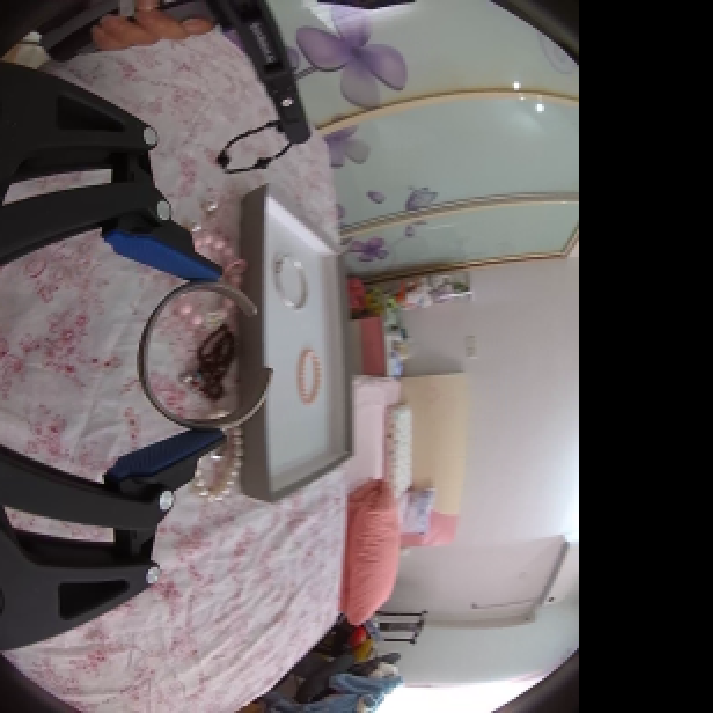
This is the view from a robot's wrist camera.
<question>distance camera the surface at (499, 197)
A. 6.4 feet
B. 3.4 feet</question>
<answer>B. 3.4 feet</answer>
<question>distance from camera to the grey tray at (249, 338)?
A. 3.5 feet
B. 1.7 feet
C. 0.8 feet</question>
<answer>C. 0.8 feet</answer>
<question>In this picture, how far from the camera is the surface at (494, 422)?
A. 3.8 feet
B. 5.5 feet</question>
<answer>B. 5.5 feet</answer>
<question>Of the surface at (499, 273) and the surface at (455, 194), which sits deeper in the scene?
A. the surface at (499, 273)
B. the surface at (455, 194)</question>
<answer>A. the surface at (499, 273)</answer>
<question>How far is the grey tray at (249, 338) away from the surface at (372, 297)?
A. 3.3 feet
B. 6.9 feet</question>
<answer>B. 6.9 feet</answer>
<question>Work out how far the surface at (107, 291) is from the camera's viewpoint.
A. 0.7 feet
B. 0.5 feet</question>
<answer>B. 0.5 feet</answer>
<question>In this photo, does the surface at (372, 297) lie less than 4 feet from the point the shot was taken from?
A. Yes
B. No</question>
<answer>B. No</answer>
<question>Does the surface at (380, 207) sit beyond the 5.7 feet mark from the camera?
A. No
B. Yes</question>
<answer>A. No</answer>
